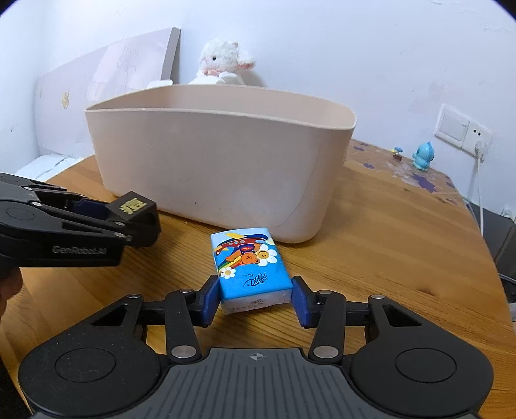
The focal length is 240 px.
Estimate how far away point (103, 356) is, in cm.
4.8
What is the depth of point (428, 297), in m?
0.186
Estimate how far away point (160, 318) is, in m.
0.087
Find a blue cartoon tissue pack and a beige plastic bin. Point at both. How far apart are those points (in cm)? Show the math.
Blue cartoon tissue pack: at (255, 279), depth ≈ 13.7 cm
Beige plastic bin: at (224, 156), depth ≈ 17.5 cm
Difference in the image plane ≈ 8.7 cm
Depth difference = 17.5 - 13.7 = 3.8 cm
Straight-line distance = √(difference in the image plane² + depth difference²) = √(8.7² + 3.8²) = 9.5 cm
